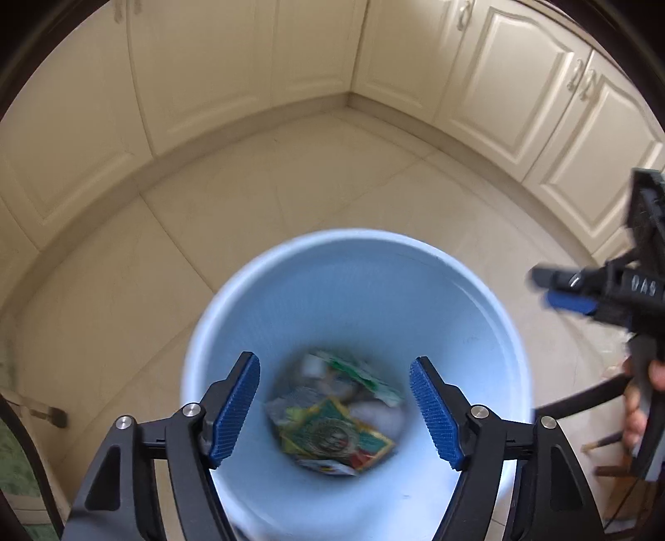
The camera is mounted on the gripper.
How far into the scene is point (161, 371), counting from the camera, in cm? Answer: 31.1 centimetres, roughly.
